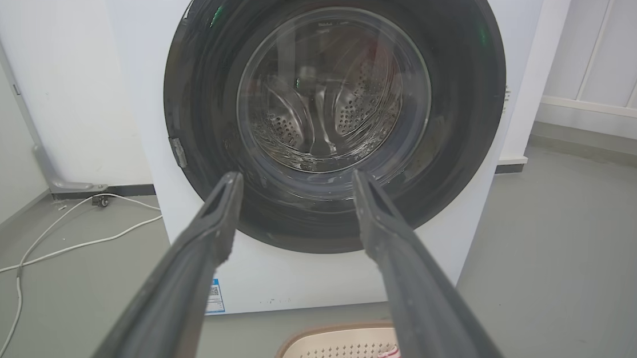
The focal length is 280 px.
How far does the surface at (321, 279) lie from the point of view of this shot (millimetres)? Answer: 609mm
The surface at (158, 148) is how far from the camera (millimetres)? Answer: 423mm
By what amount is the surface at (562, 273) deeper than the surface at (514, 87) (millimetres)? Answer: 335mm
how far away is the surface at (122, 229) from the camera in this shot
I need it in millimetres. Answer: 926mm
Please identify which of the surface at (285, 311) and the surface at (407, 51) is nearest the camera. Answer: The surface at (407, 51)
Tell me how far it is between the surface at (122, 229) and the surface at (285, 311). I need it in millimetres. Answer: 662mm
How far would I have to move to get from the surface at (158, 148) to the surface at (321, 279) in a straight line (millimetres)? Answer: 410mm
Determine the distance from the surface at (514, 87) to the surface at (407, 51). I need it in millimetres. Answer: 188mm
